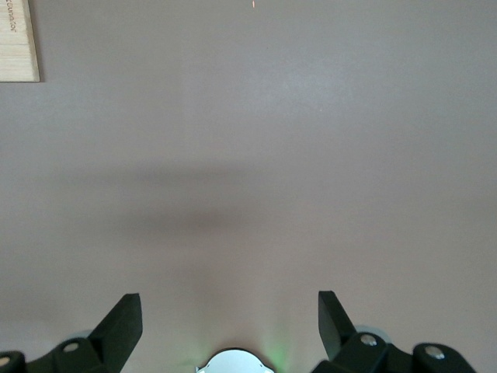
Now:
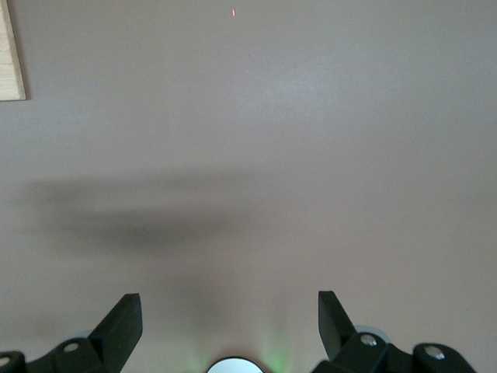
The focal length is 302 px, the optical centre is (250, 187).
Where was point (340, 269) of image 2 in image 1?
[345, 266]
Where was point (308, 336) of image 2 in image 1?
[310, 330]
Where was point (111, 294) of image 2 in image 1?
[116, 281]
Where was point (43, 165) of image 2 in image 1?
[54, 149]
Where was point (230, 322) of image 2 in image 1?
[233, 313]
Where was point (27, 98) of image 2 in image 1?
[41, 80]
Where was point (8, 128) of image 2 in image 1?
[20, 110]
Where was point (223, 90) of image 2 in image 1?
[238, 82]
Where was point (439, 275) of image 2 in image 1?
[443, 276]
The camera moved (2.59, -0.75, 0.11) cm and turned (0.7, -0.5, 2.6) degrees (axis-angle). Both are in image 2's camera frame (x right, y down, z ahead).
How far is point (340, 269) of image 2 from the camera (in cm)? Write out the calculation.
Same point in image 1: (345, 266)
Lens distortion: small
With the camera's turn undone = (345, 266) rotated by (-0.7, 0.5, -2.6) degrees = (352, 266)
Parallax in x = 352 - 340 = 12 px
Pixels from centre = 352 - 250 = 102 px
Depth = (focal length * move right - pixels from centre * move ahead) / parallax = (302 * 2.59 - 102 * 0.11) / 12 = (782.18 - 11.22) / 12 = 770.96 / 12 = 64.2 cm
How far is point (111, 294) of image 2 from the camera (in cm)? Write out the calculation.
Same point in image 1: (116, 281)
Lens distortion: small
With the camera's turn undone = (116, 281) rotated by (-0.7, 0.5, -2.6) degrees = (123, 291)
Parallax in x = 123 - 111 = 12 px
Pixels from centre = 123 - 250 = -127 px
Depth = (focal length * move right - pixels from centre * move ahead) / parallax = (302 * 2.59 - (-127) * 0.11) / 12 = (782.18 - (-13.97)) / 12 = 796.15 / 12 = 66.3 cm
